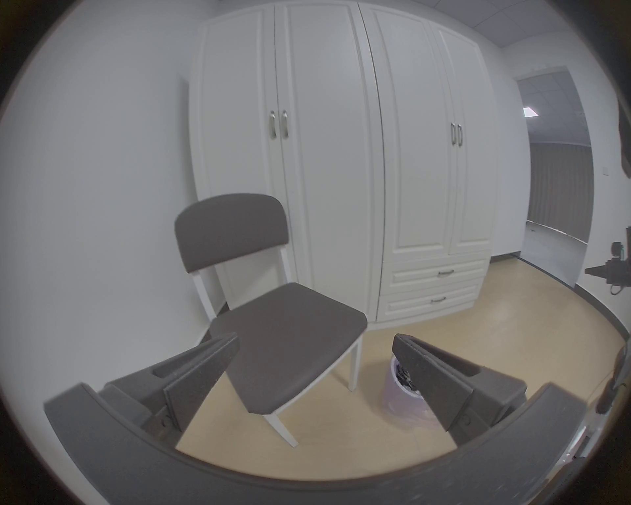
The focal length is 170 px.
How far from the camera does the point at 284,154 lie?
58.7 centimetres

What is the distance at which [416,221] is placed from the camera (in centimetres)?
69.9

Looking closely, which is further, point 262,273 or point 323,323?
point 262,273

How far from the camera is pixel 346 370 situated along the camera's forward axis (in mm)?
711

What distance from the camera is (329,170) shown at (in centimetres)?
61.5

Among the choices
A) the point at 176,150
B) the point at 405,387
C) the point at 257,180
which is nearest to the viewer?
the point at 405,387

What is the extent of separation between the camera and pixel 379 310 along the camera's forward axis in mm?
868

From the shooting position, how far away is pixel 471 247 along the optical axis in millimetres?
752

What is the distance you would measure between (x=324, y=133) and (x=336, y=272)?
1.907 feet

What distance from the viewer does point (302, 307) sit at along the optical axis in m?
0.53

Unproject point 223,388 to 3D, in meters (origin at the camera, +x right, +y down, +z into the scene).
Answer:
(-0.440, 0.643, 0.618)

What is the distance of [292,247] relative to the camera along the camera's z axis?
725 millimetres

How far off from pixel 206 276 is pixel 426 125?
1286 mm

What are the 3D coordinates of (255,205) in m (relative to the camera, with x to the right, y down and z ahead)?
(-0.206, -0.162, 0.555)

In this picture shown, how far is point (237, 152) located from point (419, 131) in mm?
755

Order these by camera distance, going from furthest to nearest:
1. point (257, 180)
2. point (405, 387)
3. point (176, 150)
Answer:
1. point (176, 150)
2. point (257, 180)
3. point (405, 387)

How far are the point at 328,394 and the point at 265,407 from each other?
0.51m

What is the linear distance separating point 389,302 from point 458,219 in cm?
56.6

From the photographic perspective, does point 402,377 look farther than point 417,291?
No

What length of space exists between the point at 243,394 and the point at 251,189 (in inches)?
25.83

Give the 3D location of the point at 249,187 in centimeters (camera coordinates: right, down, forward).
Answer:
(-26.3, -26.1, 62.6)

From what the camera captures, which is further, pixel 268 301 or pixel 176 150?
pixel 176 150

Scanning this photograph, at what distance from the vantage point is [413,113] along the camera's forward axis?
1.726ft
